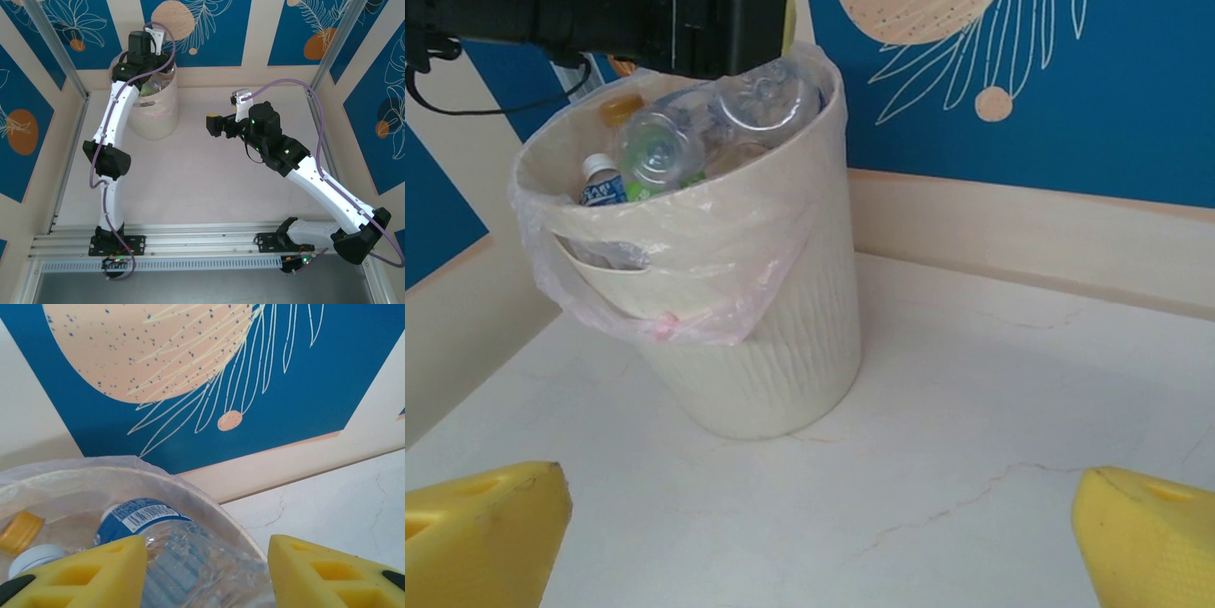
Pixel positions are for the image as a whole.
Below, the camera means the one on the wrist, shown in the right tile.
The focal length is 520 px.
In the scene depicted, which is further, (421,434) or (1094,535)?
(421,434)

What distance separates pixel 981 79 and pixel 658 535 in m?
0.52

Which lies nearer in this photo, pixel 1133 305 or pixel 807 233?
pixel 807 233

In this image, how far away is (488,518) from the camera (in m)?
0.07

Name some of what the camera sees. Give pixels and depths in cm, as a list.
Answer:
- bin (776, 346): 42.2 cm

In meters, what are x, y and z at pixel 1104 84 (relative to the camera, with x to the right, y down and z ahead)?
(0.253, -0.188, 0.437)

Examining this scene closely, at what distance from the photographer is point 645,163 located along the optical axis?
399mm

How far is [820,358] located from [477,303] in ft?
1.73

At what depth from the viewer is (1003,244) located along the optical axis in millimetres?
596

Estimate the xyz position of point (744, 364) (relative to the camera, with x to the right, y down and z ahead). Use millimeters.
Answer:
(-54, 50, 427)

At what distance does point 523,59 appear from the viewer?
684mm

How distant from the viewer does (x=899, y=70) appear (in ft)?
1.71

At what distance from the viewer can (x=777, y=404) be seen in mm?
479

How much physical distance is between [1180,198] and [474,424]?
2.631 feet

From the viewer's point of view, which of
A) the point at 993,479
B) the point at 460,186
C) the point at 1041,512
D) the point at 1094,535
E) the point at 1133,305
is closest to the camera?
the point at 1094,535

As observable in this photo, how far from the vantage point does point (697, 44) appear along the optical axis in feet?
0.88

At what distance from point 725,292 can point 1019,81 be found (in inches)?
13.30

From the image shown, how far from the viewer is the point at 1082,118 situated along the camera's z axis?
1.522 feet
